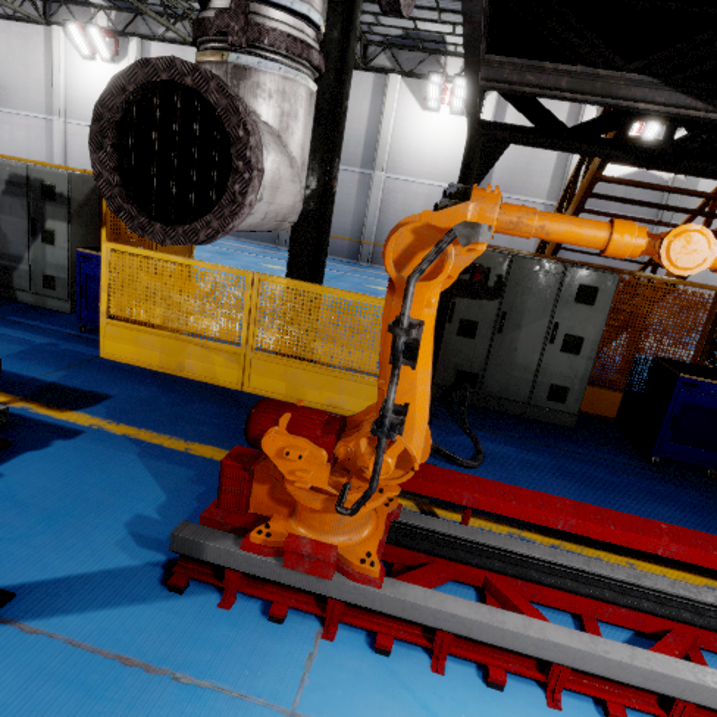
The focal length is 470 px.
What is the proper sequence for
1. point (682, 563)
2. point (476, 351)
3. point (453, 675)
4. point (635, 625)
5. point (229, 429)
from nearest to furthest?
point (453, 675) < point (635, 625) < point (682, 563) < point (229, 429) < point (476, 351)

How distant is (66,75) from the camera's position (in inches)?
890

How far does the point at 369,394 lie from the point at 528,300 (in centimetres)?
251

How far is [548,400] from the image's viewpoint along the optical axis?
6.42 meters

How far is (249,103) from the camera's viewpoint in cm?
179

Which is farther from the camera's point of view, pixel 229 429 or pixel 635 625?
pixel 229 429

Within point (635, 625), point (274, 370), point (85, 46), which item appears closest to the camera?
point (635, 625)

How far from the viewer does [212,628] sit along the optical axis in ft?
9.16

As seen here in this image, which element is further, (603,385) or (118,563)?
(603,385)

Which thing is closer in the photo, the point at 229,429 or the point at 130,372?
the point at 229,429

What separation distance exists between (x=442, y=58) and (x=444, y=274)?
20.6m

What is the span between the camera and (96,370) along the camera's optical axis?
233 inches

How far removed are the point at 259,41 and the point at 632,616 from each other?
3849 mm

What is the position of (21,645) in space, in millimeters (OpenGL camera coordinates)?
(-1706, -1459, -2565)

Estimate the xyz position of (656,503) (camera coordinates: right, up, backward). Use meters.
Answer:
(3.16, -1.52, -4.84)

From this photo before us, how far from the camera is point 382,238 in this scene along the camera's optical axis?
2114cm

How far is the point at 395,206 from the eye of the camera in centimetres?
2064

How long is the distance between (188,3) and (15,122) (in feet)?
37.6

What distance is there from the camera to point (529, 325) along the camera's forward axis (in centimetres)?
623

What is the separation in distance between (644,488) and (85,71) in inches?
1093

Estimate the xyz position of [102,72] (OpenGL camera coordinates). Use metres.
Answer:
(-11.82, 13.32, -22.17)

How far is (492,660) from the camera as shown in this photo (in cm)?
272

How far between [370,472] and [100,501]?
231 cm
